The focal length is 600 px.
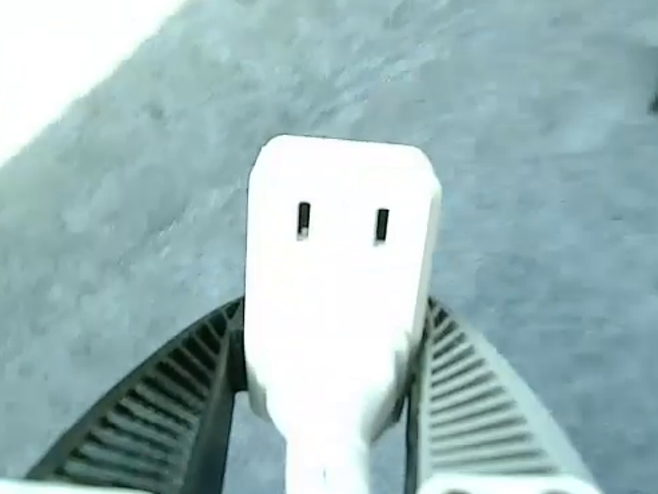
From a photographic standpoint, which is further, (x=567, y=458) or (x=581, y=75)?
(x=581, y=75)

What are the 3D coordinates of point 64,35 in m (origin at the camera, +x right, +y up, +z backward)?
(-0.106, 0.085, -0.236)

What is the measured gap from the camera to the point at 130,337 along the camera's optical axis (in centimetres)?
27.0

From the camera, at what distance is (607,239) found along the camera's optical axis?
0.217m

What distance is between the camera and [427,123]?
0.714 ft

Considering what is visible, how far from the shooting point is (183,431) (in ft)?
0.299

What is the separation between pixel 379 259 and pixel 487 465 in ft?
0.124

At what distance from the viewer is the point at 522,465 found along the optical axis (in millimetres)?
84

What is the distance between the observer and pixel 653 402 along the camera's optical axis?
22.9cm

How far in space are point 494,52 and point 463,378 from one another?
142 millimetres

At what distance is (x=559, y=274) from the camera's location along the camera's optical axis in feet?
0.731

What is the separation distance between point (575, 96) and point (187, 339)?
0.160 m

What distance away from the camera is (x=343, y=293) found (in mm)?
109

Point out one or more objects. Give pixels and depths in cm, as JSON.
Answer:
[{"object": "white outlet socket", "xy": [341, 251], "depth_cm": 10.6}]

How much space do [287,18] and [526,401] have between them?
0.168m

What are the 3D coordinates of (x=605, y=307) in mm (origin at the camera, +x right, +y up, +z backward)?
(100, -22, -223)

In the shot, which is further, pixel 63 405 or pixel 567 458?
pixel 63 405

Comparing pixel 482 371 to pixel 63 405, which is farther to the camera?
pixel 63 405
